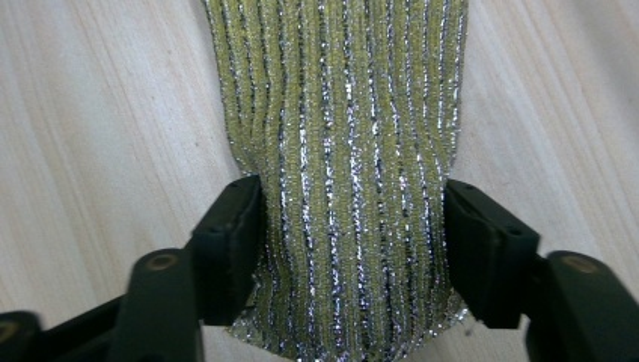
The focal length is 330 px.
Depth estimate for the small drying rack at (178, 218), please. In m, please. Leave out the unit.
no small drying rack visible
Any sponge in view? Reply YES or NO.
YES
